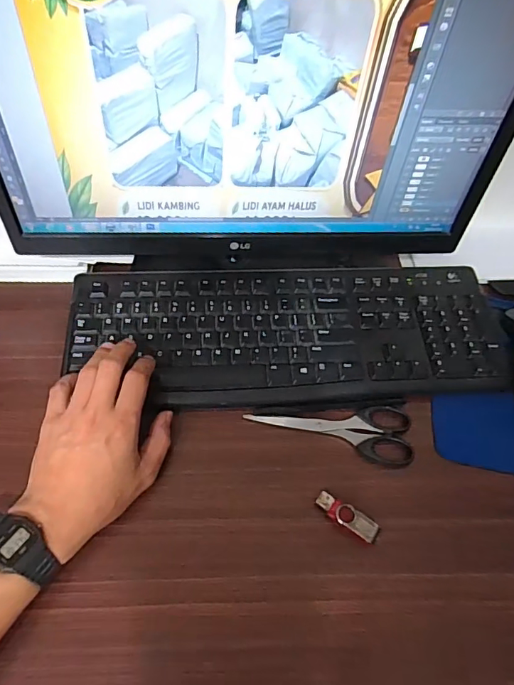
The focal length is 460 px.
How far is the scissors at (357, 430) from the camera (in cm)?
42.6
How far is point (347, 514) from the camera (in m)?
0.374
